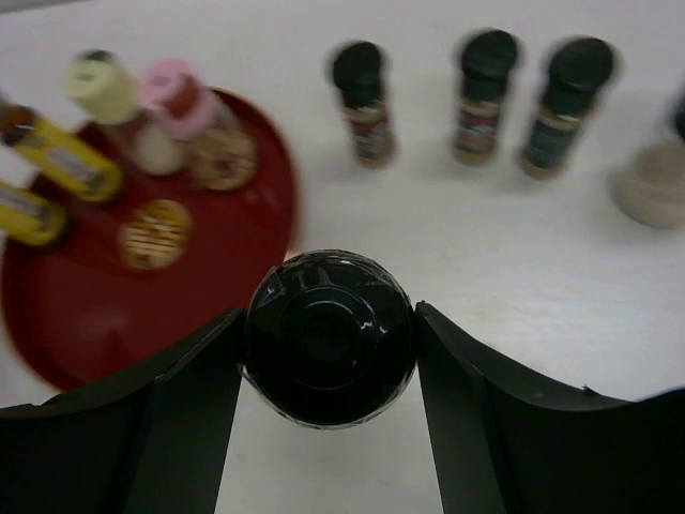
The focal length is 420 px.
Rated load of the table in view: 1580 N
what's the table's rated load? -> 1580 N
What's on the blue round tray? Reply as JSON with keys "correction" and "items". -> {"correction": "the round tray is red, not blue", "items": ["bottles with yellow labels", "pink-topped container", "cream-topped container"]}
Can you tell me whether the shiny round black cap at (330, 341) or the spot at pixel (480, 371) is closer to the camera? -> The spot at pixel (480, 371).
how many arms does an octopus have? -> An octopus has eight arms.
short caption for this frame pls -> Gripper above a table of condiments
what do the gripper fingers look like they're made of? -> Black plastic or rubber
